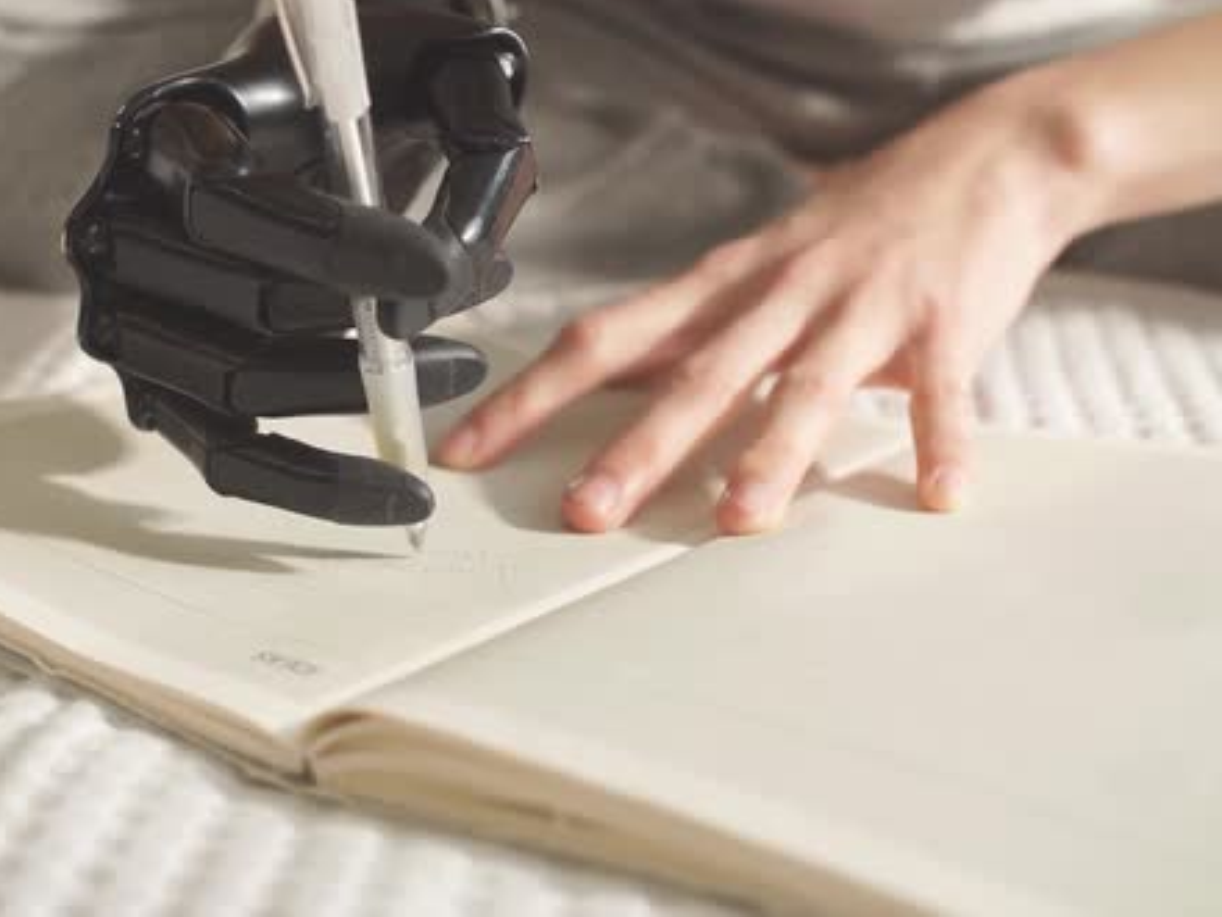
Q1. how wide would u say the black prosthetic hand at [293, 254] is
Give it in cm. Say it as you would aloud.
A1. nine centimetres

